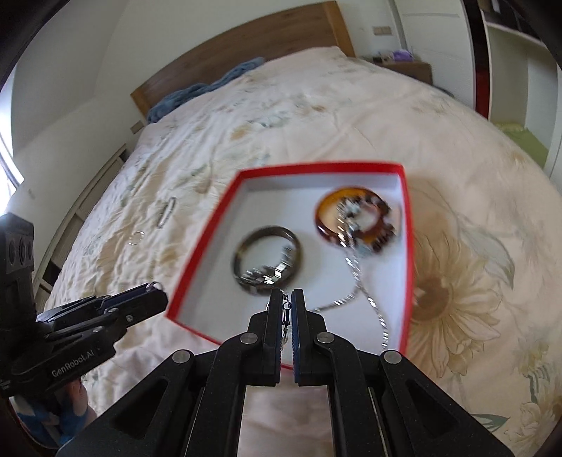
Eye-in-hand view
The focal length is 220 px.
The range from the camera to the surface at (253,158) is 36.2 centimetres.
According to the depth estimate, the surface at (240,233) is 26.4 centimetres from the camera.
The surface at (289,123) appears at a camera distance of 41.2 centimetres.
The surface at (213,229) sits 24.3 centimetres from the camera.
